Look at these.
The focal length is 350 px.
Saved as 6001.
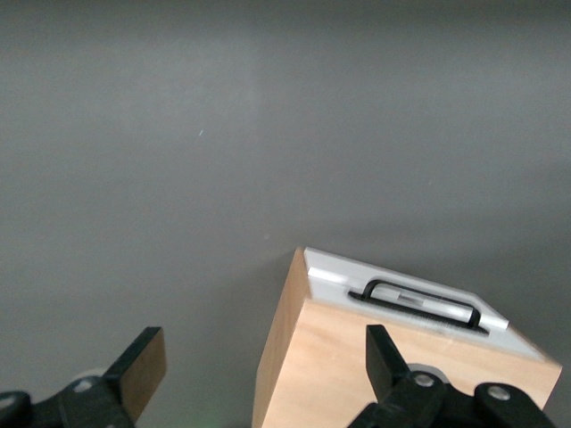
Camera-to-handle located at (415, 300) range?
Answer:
approx. 0.47 m
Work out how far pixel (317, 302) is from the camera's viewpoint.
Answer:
approx. 0.41 m
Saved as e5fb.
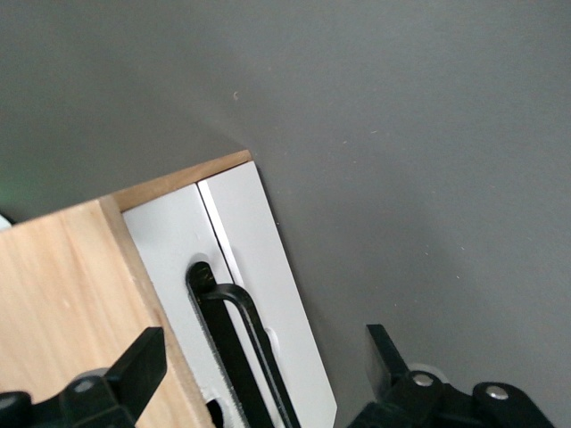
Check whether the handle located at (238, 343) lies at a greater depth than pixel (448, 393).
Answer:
yes
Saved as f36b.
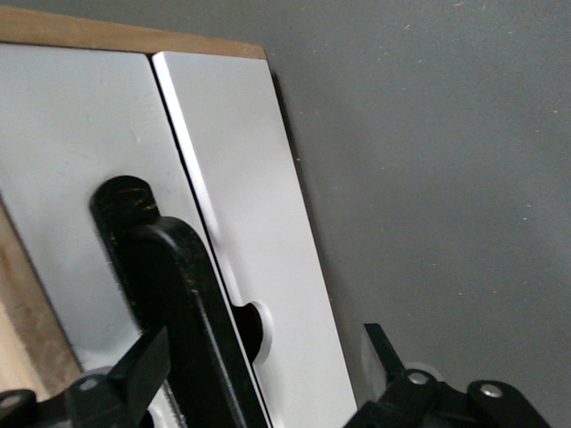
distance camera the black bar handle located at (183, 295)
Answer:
approx. 0.15 m
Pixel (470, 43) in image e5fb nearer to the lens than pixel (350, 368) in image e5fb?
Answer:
yes
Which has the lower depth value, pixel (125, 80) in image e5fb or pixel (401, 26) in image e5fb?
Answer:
pixel (401, 26) in image e5fb
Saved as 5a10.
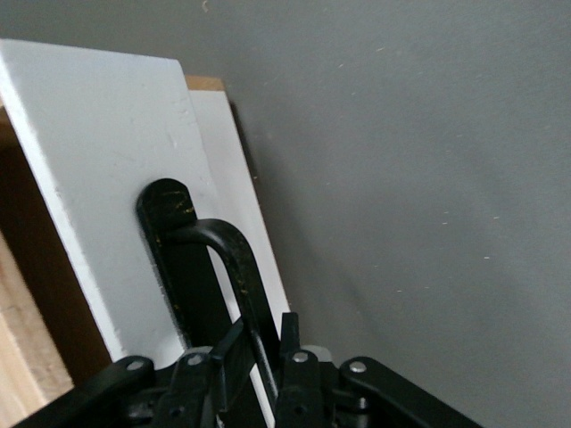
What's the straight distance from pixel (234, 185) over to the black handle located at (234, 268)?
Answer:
approx. 0.15 m
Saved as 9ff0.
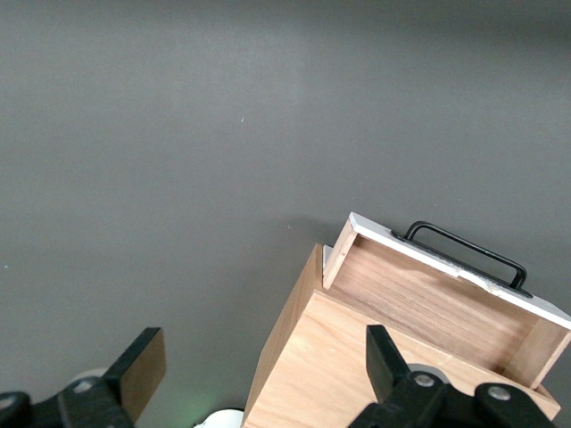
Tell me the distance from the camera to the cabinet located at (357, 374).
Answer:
approx. 0.44 m
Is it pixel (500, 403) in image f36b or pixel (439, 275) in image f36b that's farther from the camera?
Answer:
pixel (439, 275) in image f36b
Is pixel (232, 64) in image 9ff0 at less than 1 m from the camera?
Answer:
yes
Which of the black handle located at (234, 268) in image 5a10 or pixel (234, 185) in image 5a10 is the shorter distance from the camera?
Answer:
the black handle located at (234, 268) in image 5a10
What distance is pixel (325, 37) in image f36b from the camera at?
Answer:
approx. 0.24 m
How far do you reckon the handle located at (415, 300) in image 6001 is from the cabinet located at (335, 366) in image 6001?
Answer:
approx. 0.15 m
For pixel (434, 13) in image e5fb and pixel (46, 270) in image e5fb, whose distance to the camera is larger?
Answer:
pixel (434, 13) in image e5fb
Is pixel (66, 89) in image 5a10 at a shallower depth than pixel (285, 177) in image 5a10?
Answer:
yes
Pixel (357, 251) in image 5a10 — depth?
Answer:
approx. 0.30 m
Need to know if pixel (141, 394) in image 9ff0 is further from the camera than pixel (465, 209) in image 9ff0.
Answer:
no
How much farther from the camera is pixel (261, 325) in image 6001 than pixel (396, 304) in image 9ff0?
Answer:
0.13 m
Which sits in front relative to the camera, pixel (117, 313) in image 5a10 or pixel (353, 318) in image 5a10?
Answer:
pixel (117, 313) in image 5a10
